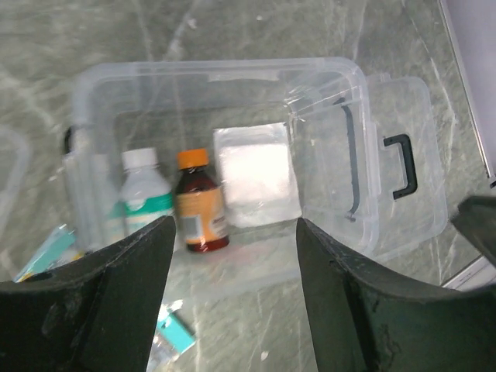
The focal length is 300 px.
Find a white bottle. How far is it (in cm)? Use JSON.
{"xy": [147, 193], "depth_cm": 26.9}
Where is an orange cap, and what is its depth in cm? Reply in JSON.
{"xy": [191, 158], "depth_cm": 28.7}
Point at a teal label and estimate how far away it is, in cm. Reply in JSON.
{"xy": [142, 211], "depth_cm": 26.7}
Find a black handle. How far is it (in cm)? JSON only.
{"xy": [401, 139], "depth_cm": 38.2}
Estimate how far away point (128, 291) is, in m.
0.09
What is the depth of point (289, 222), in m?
0.36
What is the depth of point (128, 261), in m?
0.09
